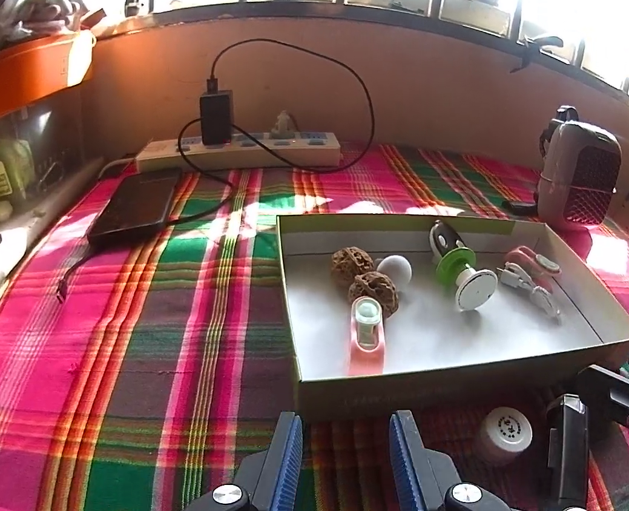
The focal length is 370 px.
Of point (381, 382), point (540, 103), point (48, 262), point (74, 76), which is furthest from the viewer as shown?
point (540, 103)

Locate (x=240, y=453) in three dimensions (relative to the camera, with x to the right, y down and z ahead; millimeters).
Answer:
(-37, 90, 154)

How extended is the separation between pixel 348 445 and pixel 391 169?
0.383 metres

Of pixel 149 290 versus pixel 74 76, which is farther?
pixel 74 76

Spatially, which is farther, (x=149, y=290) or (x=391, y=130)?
(x=391, y=130)

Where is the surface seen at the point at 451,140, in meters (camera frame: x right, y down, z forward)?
(0.220, -0.199, 0.570)

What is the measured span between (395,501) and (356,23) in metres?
0.560

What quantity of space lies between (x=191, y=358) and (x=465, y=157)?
534mm

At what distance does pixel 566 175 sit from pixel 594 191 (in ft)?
0.171

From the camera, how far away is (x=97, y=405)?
169 mm

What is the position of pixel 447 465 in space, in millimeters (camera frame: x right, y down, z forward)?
(34, 52, 79)

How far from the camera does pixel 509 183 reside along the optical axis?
1.623 ft

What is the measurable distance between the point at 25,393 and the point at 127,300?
0.327 ft

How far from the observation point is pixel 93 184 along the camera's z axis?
1.431 ft

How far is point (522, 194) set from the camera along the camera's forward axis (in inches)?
18.22

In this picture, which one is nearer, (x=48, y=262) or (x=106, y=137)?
(x=48, y=262)

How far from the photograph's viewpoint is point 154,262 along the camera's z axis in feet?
0.908

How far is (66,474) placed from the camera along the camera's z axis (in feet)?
0.434

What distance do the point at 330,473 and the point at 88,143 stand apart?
0.595m

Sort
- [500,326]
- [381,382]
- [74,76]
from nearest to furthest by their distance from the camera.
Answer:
[381,382], [500,326], [74,76]

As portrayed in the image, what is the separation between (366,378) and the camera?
15.0cm

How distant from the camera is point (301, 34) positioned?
0.476 m

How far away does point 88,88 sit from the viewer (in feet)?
1.517
